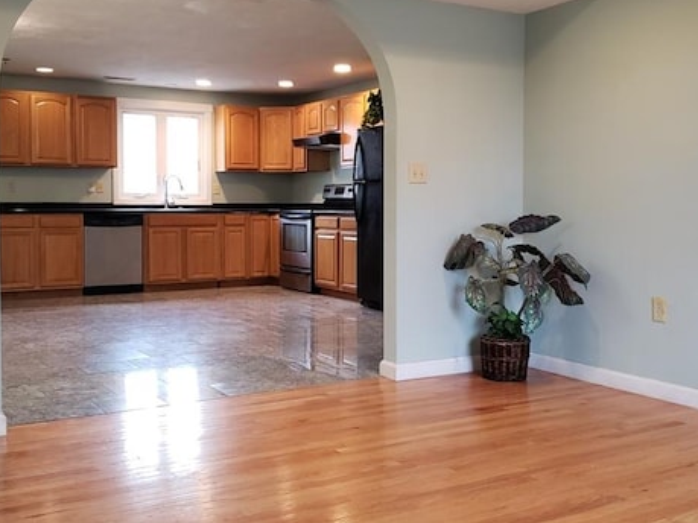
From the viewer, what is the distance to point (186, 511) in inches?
91.9

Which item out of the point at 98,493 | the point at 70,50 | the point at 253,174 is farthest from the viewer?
the point at 253,174

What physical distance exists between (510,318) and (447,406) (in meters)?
0.73

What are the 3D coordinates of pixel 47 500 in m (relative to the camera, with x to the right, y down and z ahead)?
(-0.94, 0.75, 2.43)

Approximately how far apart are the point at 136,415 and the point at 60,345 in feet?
6.09

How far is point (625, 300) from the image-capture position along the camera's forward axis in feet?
12.7

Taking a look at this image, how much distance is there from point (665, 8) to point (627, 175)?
80 cm

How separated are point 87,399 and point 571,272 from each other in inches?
95.1

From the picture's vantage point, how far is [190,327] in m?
5.72

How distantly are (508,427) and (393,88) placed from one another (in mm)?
1790

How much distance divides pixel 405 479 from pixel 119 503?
92 centimetres

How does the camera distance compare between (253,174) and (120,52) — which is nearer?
(120,52)

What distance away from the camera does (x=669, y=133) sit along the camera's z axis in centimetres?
360

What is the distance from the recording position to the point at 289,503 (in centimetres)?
239

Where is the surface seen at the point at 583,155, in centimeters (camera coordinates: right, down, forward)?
(123, -56, 405)

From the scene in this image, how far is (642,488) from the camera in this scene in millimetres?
2525

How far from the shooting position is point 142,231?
25.8 feet

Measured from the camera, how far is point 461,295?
167 inches

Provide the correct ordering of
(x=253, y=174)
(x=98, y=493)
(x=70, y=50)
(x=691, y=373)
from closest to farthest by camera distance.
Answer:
(x=98, y=493)
(x=691, y=373)
(x=70, y=50)
(x=253, y=174)

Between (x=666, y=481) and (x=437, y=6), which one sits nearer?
(x=666, y=481)

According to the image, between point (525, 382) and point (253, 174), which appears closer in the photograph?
point (525, 382)

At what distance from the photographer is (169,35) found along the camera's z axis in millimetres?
5655

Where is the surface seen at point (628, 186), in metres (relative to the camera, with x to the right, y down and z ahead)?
(1.39, -0.37, 3.82)
